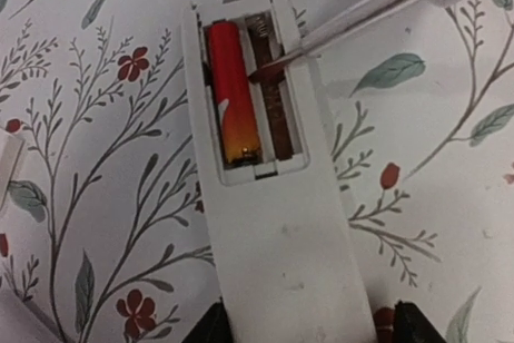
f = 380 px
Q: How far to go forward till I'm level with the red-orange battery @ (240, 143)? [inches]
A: 1 inch.
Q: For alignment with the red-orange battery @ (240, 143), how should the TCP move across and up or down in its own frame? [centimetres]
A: It's 2 centimetres left and 4 centimetres up.
